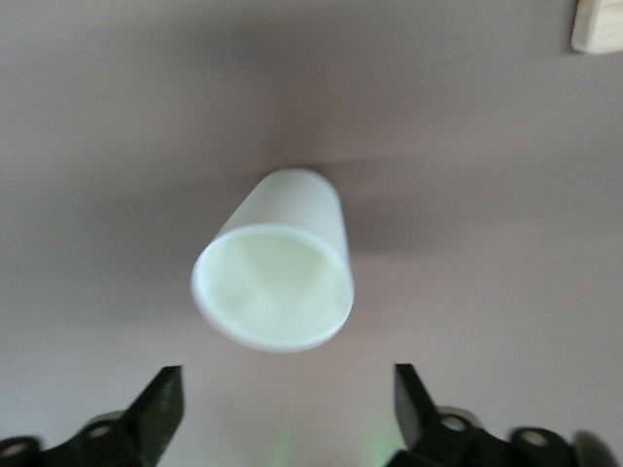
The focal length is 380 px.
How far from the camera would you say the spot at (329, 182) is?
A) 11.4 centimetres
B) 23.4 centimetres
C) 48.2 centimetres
B)
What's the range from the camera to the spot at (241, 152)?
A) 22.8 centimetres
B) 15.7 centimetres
A)
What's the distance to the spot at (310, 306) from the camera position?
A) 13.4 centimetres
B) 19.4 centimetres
B)
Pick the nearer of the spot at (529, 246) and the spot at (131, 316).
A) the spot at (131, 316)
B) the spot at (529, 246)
B)
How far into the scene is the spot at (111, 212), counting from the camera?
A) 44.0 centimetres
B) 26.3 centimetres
B)
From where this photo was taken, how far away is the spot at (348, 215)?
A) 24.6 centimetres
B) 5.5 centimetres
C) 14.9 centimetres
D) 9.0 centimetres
A)
